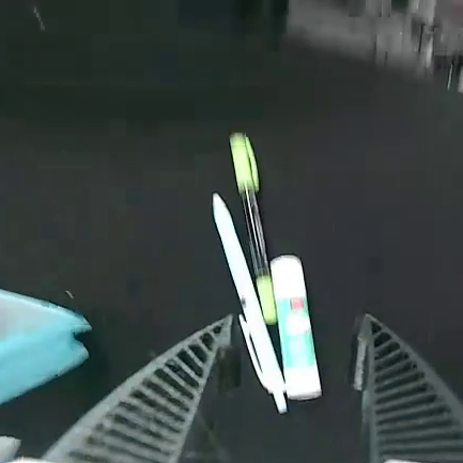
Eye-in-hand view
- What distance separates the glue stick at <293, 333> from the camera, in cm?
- It's about 27.5cm away.
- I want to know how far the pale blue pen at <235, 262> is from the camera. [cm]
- 30.2cm or so.
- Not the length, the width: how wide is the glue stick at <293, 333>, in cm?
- The glue stick at <293, 333>: about 1.9cm.
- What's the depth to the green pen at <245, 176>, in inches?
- About 12.6in.
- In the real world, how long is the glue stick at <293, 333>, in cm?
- I'd guess 8.6cm.
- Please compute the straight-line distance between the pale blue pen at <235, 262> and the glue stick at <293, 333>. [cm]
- approx 5.9cm
